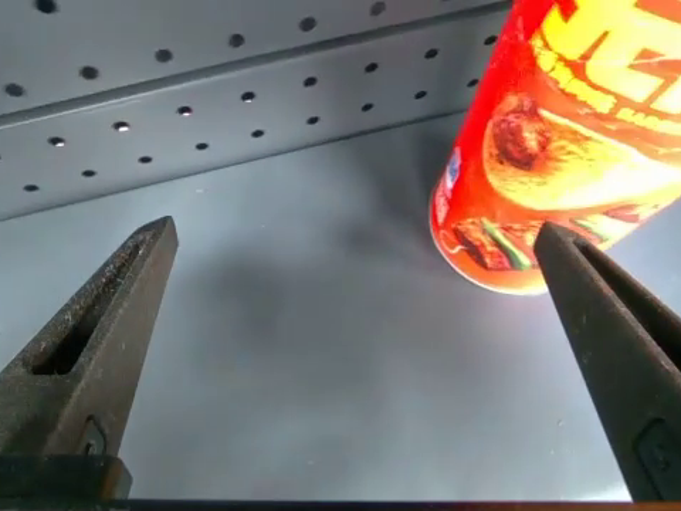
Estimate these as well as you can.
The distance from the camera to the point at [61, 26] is 12.8 cm.
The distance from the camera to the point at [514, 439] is 16.1 cm.
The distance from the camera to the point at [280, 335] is 17.4 cm.
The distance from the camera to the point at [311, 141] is 20.9 cm.
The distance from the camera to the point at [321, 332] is 17.5 cm.
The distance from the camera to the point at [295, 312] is 17.8 cm.
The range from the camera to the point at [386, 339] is 17.5 cm.
